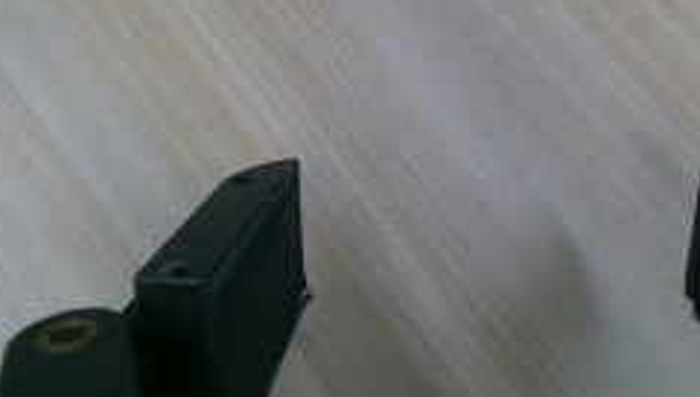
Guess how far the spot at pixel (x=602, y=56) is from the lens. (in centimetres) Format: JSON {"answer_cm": 13.1}
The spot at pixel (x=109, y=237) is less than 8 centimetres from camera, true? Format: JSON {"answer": false}
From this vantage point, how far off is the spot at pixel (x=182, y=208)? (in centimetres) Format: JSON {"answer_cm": 12.0}
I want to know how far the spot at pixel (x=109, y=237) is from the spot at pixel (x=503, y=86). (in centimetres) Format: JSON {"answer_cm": 8.0}
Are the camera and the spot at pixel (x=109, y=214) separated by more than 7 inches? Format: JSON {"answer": false}
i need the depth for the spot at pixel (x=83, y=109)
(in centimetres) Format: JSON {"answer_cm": 12.3}
